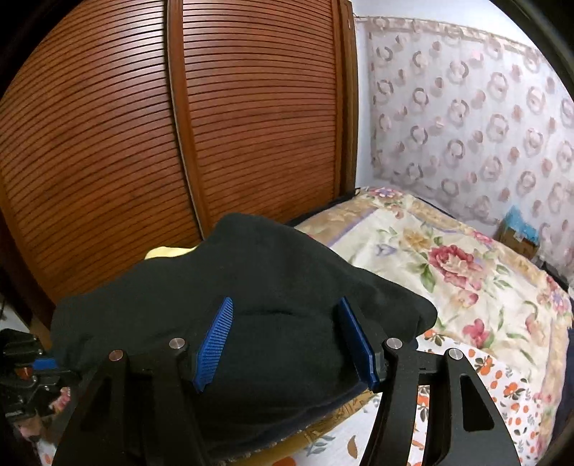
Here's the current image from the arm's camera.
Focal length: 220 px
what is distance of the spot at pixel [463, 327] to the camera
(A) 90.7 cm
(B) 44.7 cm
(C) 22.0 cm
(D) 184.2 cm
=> (B) 44.7 cm
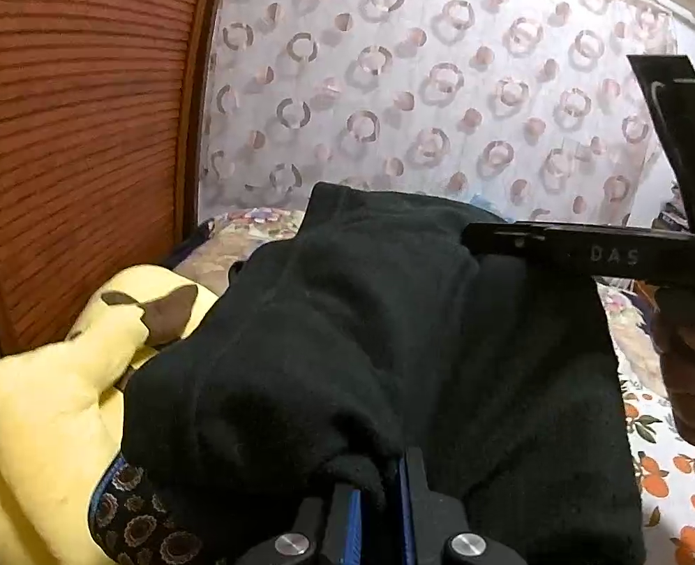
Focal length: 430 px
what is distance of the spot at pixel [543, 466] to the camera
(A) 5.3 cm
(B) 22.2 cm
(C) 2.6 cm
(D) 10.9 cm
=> (D) 10.9 cm
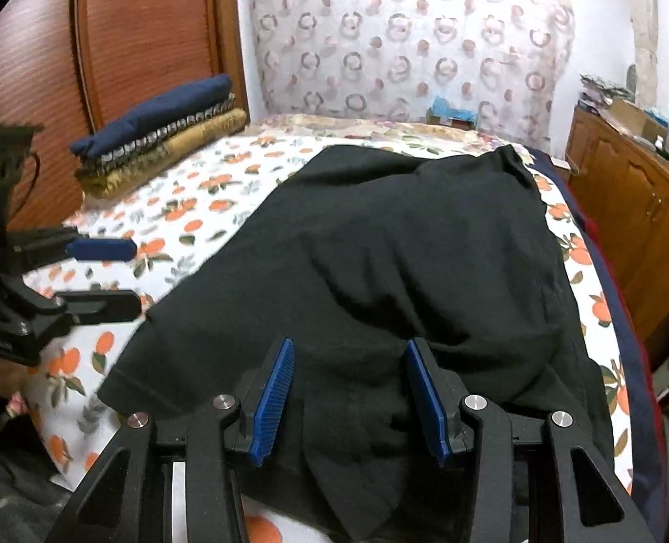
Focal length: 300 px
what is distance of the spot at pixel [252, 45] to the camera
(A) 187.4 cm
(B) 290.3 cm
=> (A) 187.4 cm
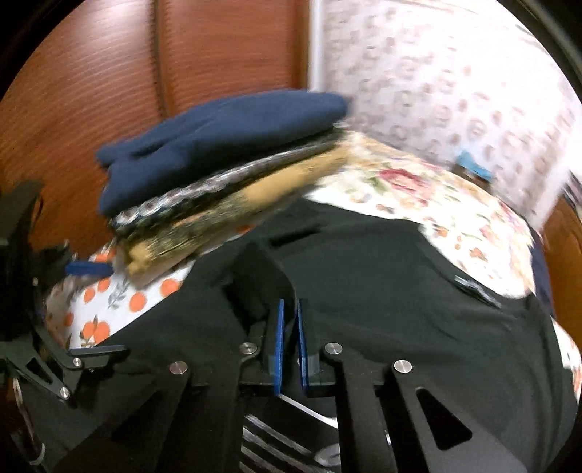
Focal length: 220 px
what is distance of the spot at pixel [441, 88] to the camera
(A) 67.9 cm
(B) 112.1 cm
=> (B) 112.1 cm
